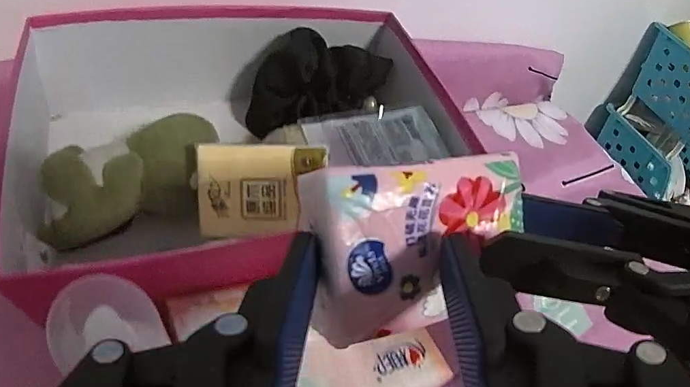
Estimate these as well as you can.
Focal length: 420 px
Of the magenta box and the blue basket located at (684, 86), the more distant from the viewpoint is the blue basket.
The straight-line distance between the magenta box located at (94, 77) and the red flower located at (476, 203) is eleven inches.
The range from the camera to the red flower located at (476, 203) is five inches.
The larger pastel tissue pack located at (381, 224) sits four inches from the camera.
